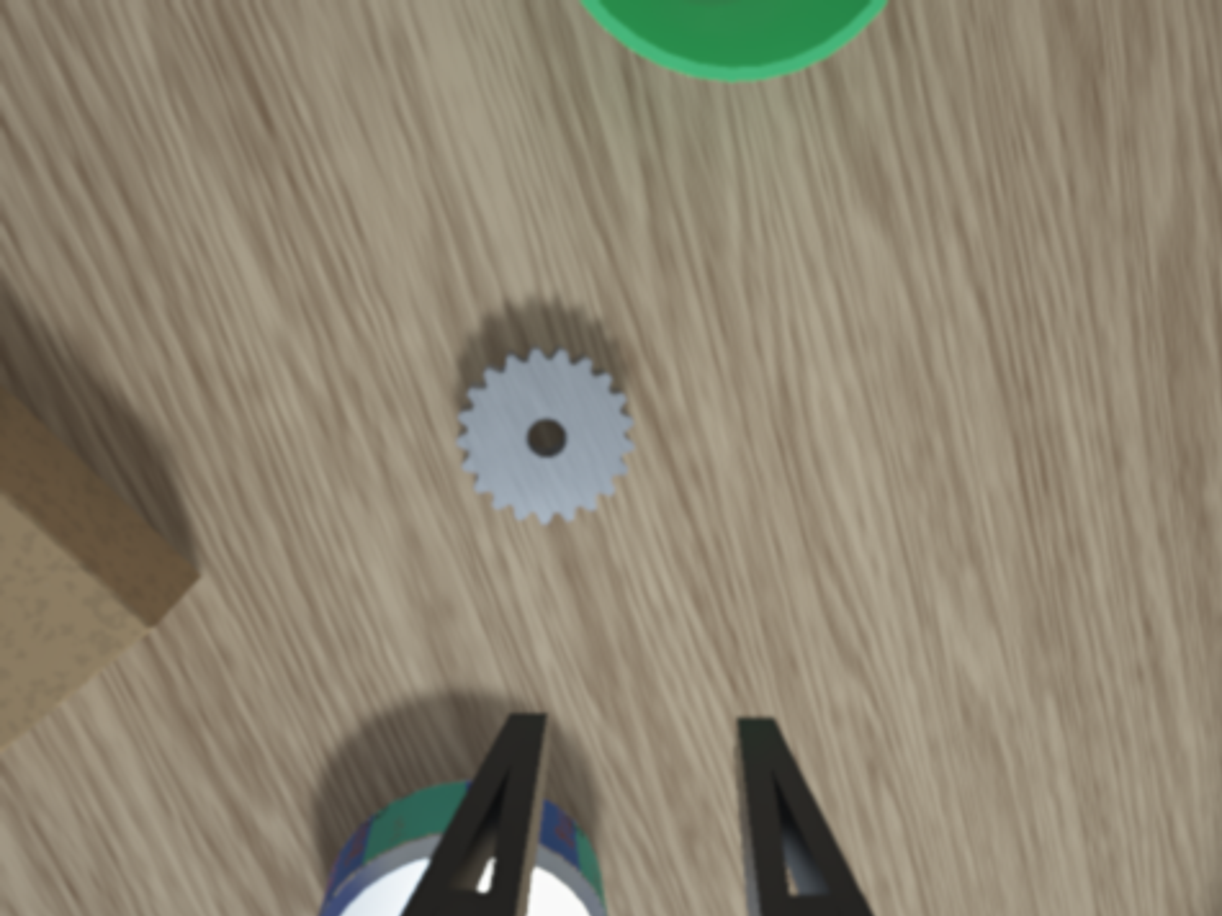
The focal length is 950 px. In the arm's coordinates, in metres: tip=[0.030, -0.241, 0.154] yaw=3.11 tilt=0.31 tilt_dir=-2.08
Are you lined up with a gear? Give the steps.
Gear: pixel (556, 464)
Going straight down, the gripper lands at: (566, 459)
Gap right in the picture: about -0.002 m
Gap up in the picture: about -0.001 m
Picture right, in the arm's axes = (cos(yaw), sin(yaw)) = (cos(3.11), sin(3.11)) = (-1.000, 0.032)
Picture up, in the arm's axes = (-sin(yaw), cos(yaw)) = (-0.032, -1.000)
Move = gap right * picture right + gap up * picture up = -0.002 * (-1.000, 0.032) + (-0.001) * (-0.032, -1.000) = (0.002, 0.001) m
Goal = tip + move = (0.030, -0.241) + (0.002, 0.001) = (0.032, -0.240) m
Length of the move = sqrt(0.002^2 + 0.001^2) = 0.002 m
Lined up (within 0.02 m)? 0.002 < 0.02, so yes
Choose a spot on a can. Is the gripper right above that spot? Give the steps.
Can: pixel (400, 858)
Going straight down, the gripper lands at: (566, 459)
Gap right in the picture: about -0.047 m
Gap up in the picture: about -0.106 m
Picture right, in the arm's axes = (cos(yaw), sin(yaw)) = (cos(3.11), sin(3.11)) = (-1.000, 0.032)
Picture up, in the arm's axes = (-sin(yaw), cos(yaw)) = (-0.032, -1.000)
Move = gap right * picture right + gap up * picture up = -0.047 * (-1.000, 0.032) + (-0.106) * (-0.032, -1.000) = (0.050, 0.104) m
Goal = tip + move = (0.030, -0.241) + (0.050, 0.104) = (0.080, -0.137) m
Length of the move = sqrt(0.050^2 + 0.104^2) = 0.115 m
Lined up (within 0.02 m)? 0.115 >= 0.02, so no
